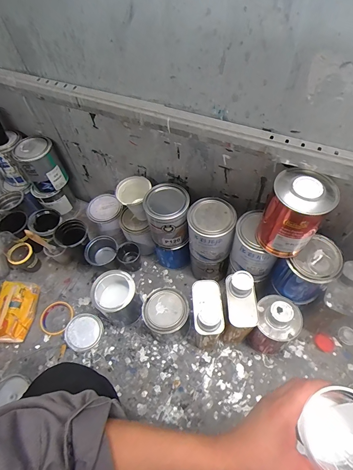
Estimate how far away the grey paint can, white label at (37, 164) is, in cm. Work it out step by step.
Edges: (26, 137), (52, 192)
Actual size ≈ 18.3 cm
Size in the image = √((52 - 26)² + (192 - 137)²) = 61 px
Focal length ≈ 270 px
Distance = focal length · actual size / size in the image = 270 · 18.3 / 61 = 81.0 cm
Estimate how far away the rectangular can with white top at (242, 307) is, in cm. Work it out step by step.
Edges: (243, 270), (239, 343)
Actual size ≈ 17.1 cm
Size in the image = √((243 - 239)² + (343 - 270)²) = 73 px
Distance = focal length · actual size / size in the image = 270 · 17.1 / 73 = 63.2 cm
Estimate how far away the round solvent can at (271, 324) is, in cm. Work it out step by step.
Edges: (283, 297), (265, 354)
Actual size ≈ 14.0 cm
Size in the image = √((283 - 265)² + (354 - 297)²) = 60 px
Distance = focal length · actual size / size in the image = 270 · 14.0 / 60 = 63.0 cm
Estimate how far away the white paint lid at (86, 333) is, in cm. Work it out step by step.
Edges: (63, 333), (103, 333)
Actual size ≈ 10.6 cm
Size in the image = 103 - 63 = 40 px
Distance = focal length · actual size / size in the image = 270 · 10.6 / 40 = 71.5 cm
